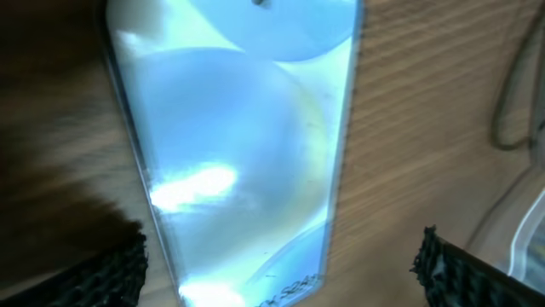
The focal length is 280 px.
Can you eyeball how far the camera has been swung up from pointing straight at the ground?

42 degrees

